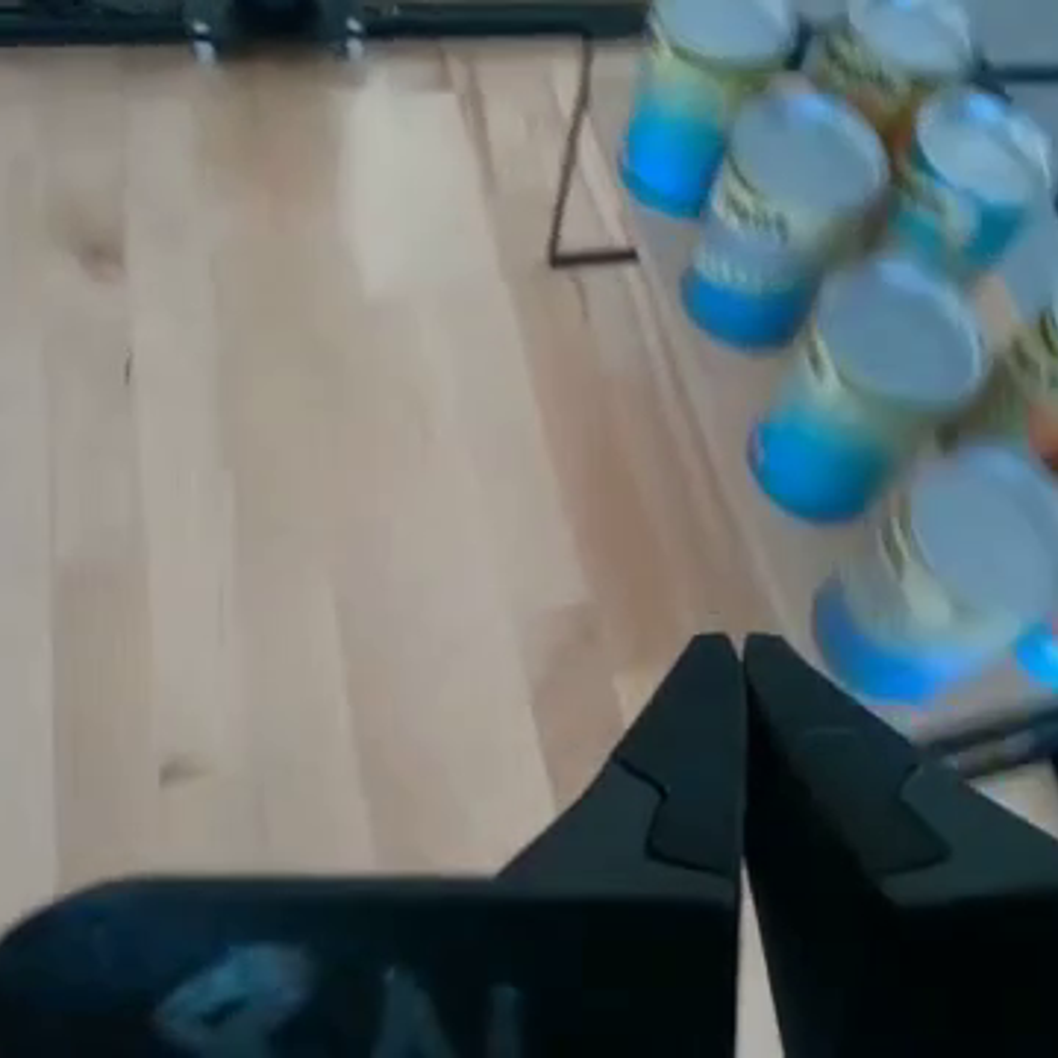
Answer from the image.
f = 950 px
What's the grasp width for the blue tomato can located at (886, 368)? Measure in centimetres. 6.0 cm
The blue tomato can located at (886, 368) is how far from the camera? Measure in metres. 0.354 m
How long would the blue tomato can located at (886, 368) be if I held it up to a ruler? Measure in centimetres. 11.3 cm
